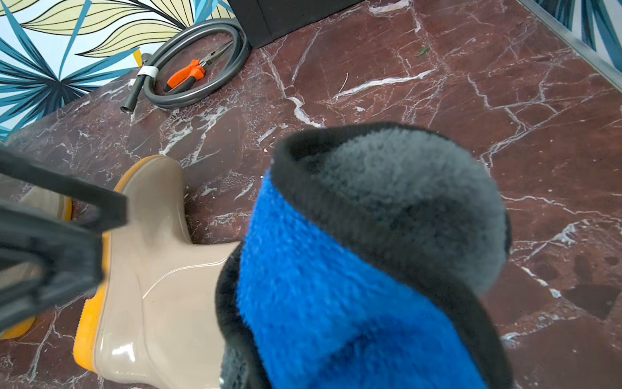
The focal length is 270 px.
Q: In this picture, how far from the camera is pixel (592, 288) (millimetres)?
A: 227 millimetres
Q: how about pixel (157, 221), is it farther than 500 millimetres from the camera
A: No
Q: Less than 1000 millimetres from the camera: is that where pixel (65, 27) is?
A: Yes
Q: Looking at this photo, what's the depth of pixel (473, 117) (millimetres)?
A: 313 millimetres
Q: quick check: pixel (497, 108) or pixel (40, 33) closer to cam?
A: Pixel (497, 108)
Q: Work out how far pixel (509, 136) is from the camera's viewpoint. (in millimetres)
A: 293 millimetres
